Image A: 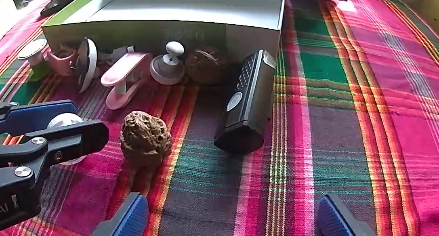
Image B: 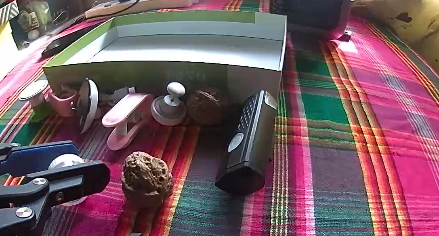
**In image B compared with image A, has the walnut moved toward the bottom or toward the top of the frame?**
toward the bottom

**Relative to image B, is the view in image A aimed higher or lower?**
lower

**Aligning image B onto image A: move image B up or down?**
up

